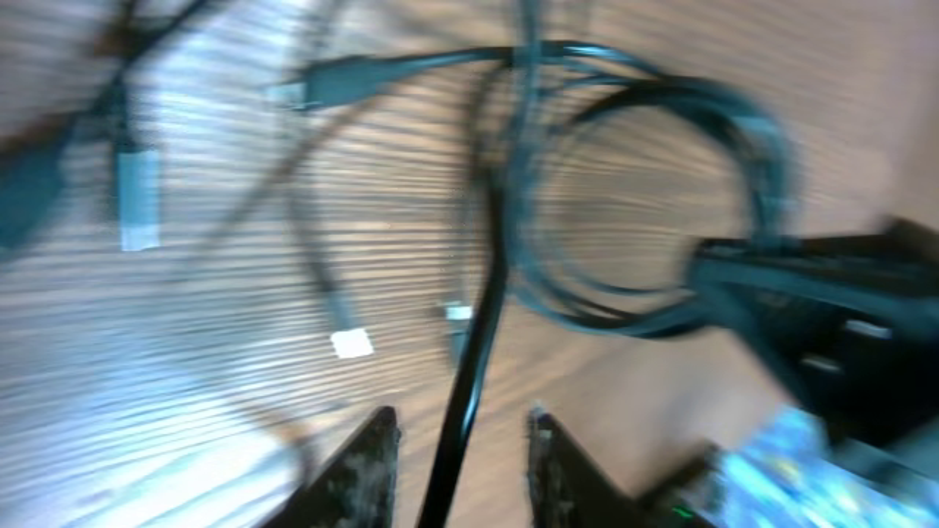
how far is the white-tipped plug @ 349,339 away from the gripper tips
[cm]

10.4 cm

